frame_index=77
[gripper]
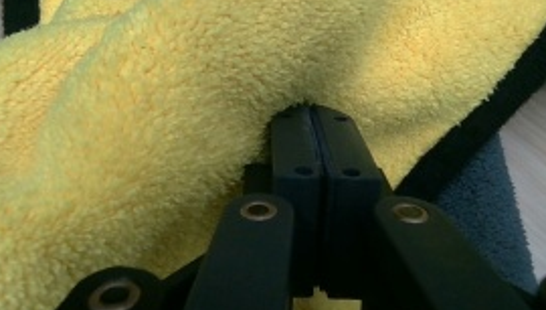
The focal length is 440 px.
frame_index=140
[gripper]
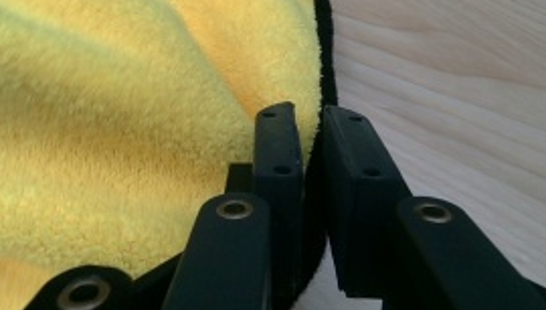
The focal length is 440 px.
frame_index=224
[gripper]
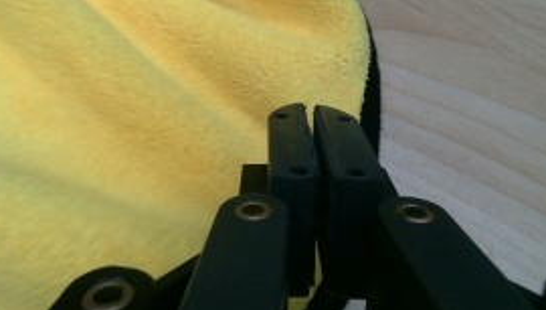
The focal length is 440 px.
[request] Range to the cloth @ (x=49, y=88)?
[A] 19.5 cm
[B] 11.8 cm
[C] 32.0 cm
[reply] [B] 11.8 cm
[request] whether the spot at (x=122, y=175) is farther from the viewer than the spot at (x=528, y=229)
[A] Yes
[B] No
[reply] [B] No
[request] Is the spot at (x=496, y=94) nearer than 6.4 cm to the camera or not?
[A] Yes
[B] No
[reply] [B] No
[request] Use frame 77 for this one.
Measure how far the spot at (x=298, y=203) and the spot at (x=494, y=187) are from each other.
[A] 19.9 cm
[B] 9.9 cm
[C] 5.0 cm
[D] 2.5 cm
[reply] [C] 5.0 cm
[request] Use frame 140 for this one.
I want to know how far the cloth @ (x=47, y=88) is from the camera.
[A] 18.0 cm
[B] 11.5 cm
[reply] [B] 11.5 cm
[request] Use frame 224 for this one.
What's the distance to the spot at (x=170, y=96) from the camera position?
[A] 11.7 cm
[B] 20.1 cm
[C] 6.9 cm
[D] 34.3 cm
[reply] [A] 11.7 cm
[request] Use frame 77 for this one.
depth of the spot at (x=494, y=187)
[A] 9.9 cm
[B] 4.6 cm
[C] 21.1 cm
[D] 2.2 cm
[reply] [A] 9.9 cm
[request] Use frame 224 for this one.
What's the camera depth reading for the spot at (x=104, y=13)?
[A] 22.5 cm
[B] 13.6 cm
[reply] [B] 13.6 cm
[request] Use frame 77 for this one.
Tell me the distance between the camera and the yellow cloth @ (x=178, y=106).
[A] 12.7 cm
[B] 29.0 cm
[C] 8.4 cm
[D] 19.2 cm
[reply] [C] 8.4 cm
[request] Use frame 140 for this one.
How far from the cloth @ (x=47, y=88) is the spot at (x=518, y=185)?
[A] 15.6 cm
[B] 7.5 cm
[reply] [A] 15.6 cm
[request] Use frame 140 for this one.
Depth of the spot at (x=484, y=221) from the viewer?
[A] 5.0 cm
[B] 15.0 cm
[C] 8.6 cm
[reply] [B] 15.0 cm
